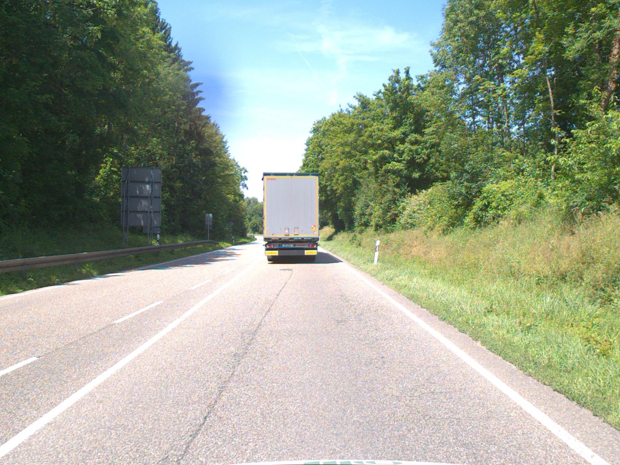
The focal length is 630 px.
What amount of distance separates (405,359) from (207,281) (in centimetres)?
1199

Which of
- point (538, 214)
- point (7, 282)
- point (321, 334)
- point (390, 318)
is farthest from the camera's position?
point (538, 214)

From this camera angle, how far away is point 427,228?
113ft

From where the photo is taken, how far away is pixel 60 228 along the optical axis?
31863 millimetres

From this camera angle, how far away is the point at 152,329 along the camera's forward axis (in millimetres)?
9672

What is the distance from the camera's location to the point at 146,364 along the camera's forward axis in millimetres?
7216

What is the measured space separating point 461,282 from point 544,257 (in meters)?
3.29

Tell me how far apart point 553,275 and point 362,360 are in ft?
24.7

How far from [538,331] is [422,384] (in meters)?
3.07

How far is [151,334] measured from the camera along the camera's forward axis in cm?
932

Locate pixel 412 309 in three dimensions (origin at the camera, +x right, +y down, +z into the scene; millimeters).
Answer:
(2022, 1447, 12258)

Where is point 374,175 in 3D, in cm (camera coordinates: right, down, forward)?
(534, -451, 5172)

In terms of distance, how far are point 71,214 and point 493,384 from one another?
32.5m

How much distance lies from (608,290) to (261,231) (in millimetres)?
18470

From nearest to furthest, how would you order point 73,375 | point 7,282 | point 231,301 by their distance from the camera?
point 73,375 → point 231,301 → point 7,282

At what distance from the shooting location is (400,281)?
17756mm

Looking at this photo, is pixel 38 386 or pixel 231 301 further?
pixel 231 301

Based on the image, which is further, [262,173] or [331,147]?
[331,147]

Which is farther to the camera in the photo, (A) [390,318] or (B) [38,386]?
(A) [390,318]

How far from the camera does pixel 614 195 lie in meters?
16.2

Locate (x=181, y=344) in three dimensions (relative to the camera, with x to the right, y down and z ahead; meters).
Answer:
(-1.73, 1.44, 8.48)

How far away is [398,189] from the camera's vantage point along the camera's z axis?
48.4m

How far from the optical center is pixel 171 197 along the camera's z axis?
198 ft
